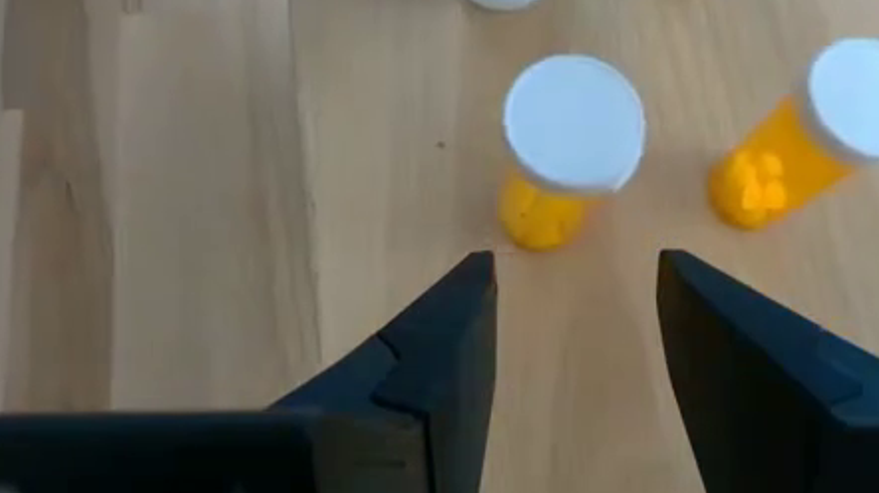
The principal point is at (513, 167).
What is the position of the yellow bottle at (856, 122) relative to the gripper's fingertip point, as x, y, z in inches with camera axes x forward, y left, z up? [0.6, -2.1, 1.1]
